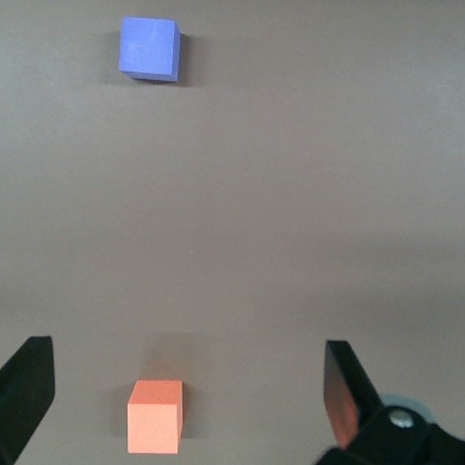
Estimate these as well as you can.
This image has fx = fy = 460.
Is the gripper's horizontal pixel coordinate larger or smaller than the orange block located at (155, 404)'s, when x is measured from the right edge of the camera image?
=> Smaller
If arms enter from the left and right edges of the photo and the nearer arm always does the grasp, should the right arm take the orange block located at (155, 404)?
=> No
